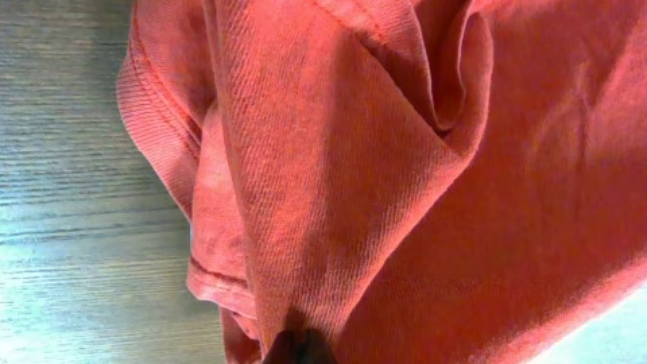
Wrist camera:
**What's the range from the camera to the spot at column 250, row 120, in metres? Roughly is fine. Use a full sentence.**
The spot at column 250, row 120 sits 0.12 metres from the camera.

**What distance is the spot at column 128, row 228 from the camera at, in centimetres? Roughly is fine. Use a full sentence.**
The range from the camera to the spot at column 128, row 228 is 18 centimetres.

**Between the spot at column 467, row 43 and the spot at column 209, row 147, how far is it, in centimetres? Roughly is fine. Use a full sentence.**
In the real scene, the spot at column 209, row 147 and the spot at column 467, row 43 are separated by 10 centimetres, point to point.

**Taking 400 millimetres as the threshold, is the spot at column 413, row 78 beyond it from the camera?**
no

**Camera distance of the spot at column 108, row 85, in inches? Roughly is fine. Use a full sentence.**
The spot at column 108, row 85 sits 6 inches from the camera.

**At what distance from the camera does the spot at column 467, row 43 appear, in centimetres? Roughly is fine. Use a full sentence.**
The spot at column 467, row 43 appears at a camera distance of 17 centimetres.

